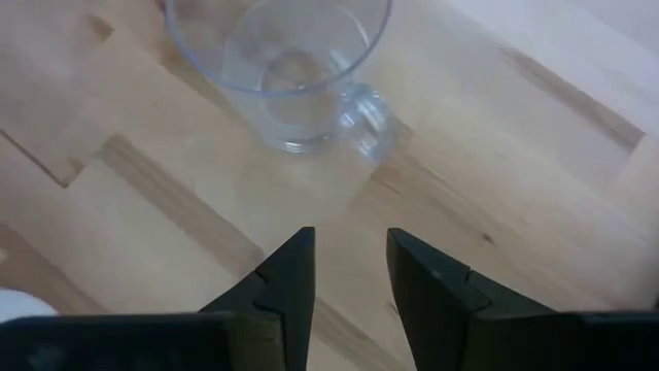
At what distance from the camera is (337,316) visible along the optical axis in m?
0.172

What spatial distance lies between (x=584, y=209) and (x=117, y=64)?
270mm

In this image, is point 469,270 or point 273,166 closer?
point 469,270

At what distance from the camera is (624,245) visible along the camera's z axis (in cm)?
17.1

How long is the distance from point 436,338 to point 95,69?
0.223 meters

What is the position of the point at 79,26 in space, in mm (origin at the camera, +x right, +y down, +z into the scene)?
(-147, -93, 197)

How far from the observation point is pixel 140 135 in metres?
0.188

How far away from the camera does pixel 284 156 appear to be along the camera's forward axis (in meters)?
0.185

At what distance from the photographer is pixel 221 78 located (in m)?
0.192

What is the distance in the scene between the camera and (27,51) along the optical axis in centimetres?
19.5

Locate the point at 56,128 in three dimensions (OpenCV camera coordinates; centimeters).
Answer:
(-15.4, -3.1, 18.9)

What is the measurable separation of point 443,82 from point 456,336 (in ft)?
0.506

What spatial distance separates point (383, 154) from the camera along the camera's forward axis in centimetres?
18.4

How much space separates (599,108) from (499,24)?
0.071m

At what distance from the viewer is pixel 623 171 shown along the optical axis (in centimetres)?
17.5

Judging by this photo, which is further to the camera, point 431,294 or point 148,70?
point 148,70

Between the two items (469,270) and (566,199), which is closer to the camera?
(469,270)
